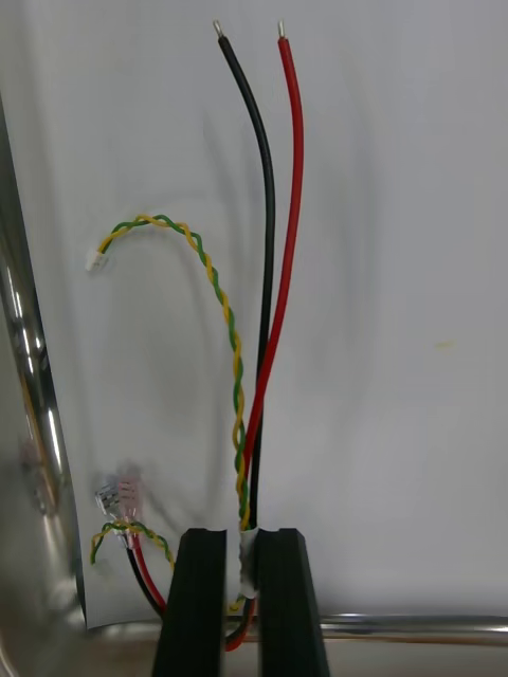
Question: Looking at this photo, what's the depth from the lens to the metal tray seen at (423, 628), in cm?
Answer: The range from the camera to the metal tray seen at (423, 628) is 15.1 centimetres.

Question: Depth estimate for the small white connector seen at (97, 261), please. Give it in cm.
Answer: Along the camera's viewing axis, the small white connector seen at (97, 261) is 11.3 centimetres out.

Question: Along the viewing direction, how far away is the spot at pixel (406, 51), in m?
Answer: The z-distance from the camera to the spot at pixel (406, 51) is 0.096 metres.

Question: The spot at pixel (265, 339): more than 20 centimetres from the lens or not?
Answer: no

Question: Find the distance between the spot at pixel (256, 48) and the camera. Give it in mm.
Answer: From the viewpoint of this photo, the spot at pixel (256, 48) is 96 millimetres away.

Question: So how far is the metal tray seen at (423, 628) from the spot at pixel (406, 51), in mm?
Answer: A string stretched from the metal tray seen at (423, 628) to the spot at pixel (406, 51) would measure 184 millimetres.

